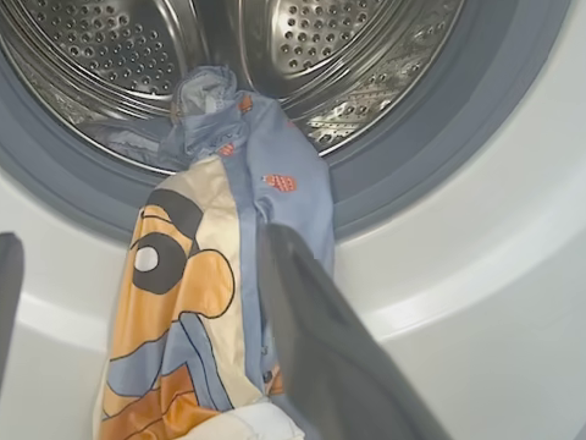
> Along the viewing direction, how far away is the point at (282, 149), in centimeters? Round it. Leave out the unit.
39
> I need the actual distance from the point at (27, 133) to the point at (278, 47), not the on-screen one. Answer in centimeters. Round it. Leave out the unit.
42
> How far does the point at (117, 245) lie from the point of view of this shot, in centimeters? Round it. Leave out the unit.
38
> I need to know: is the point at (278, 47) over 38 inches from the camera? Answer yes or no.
no
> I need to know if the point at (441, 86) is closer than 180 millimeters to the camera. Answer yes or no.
no
